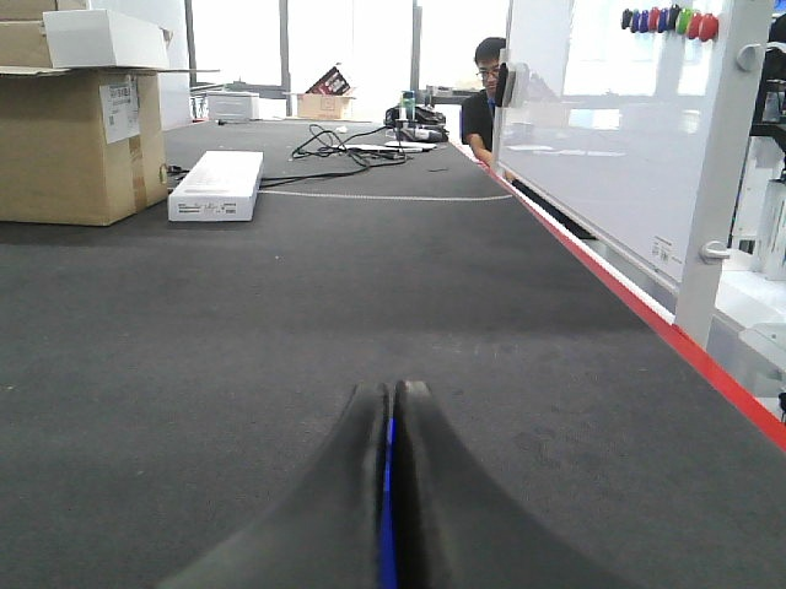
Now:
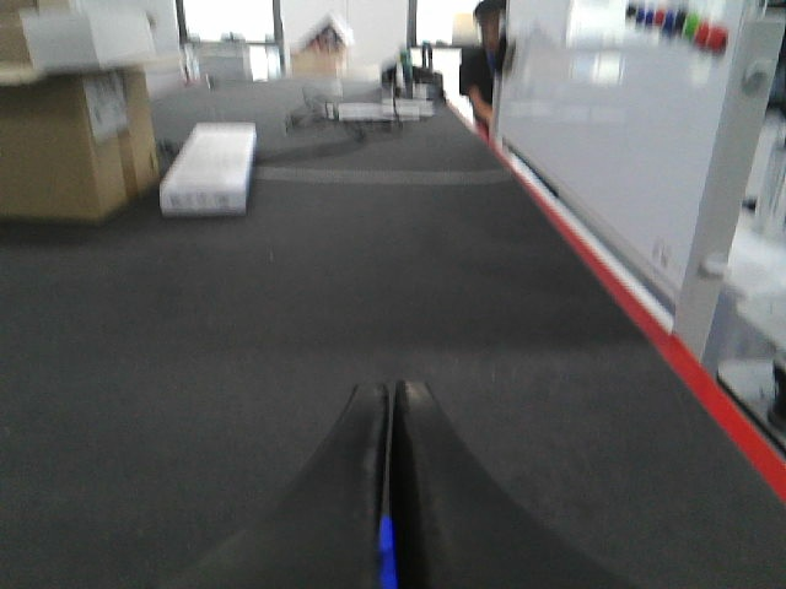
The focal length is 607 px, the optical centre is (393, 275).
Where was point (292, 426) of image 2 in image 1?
[295, 389]
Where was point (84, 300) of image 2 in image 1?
[89, 285]
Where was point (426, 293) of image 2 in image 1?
[429, 287]
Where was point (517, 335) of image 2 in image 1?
[520, 321]
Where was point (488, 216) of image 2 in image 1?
[489, 228]
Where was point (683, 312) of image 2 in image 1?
[684, 298]
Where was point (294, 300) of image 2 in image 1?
[297, 289]
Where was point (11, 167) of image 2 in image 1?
[24, 168]
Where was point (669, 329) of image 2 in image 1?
[671, 320]
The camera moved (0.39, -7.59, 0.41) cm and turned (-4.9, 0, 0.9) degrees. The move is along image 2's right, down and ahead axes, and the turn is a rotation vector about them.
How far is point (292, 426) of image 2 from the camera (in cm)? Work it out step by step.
In image 1: (295, 389)
Lens distortion: small
With the camera's turn undone = (295, 389) rotated by (4.9, 0, -0.9) degrees = (298, 337)
Parallax in y = 337 - 426 = -89 px
Pixels from centre = 337 - 275 = 62 px
Depth = (focal length × move down - pixels from centre × move ahead) / parallax = (607 × (-7.59) - 62 × 0.41) / (-89) = (-4607.13 - 25.42) / (-89) = -4632.55 / (-89) = 52.1 cm
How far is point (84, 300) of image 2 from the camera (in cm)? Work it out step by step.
In image 1: (89, 285)
Lens distortion: small
With the camera's turn undone = (89, 285) rotated by (4.9, 0, -0.9) degrees = (88, 238)
Parallax in y = 238 - 300 = -62 px
Pixels from centre = 238 - 275 = -37 px
Depth = (focal length × move down - pixels from centre × move ahead) / parallax = (607 × (-7.59) - (-37) × 0.41) / (-62) = (-4607.13 - (-15.17)) / (-62) = -4591.96 / (-62) = 74.1 cm
